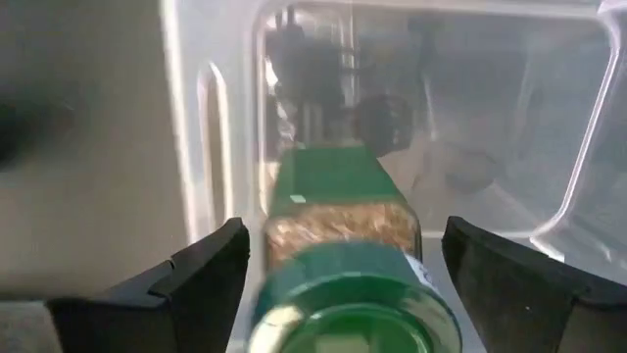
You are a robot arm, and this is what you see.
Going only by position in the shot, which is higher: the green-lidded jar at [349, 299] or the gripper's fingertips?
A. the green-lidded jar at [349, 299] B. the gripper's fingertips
B. the gripper's fingertips
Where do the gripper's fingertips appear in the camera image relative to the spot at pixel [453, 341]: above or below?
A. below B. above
B. above
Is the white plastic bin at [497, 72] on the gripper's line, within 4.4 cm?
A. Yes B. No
B. No
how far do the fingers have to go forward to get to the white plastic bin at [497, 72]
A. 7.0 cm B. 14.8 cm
A. 7.0 cm
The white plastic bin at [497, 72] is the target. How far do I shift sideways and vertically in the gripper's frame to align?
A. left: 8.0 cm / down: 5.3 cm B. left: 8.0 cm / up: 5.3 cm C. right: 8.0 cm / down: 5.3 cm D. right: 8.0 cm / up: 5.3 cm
D. right: 8.0 cm / up: 5.3 cm
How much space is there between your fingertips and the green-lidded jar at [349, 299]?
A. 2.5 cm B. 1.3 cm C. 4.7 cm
C. 4.7 cm
